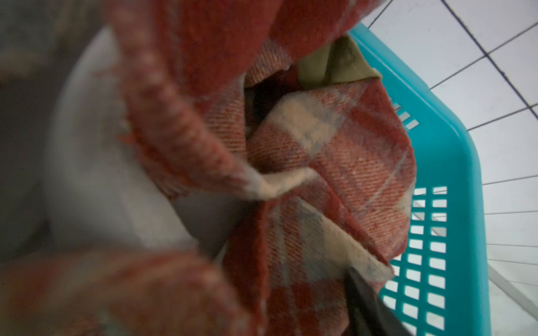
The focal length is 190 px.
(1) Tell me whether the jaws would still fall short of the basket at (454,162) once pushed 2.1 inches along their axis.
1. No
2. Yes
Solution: 2
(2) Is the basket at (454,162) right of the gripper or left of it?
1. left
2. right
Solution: 2
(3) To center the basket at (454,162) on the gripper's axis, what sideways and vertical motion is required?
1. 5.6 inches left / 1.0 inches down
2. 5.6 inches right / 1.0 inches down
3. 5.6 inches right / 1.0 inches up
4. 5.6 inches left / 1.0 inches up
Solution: 3
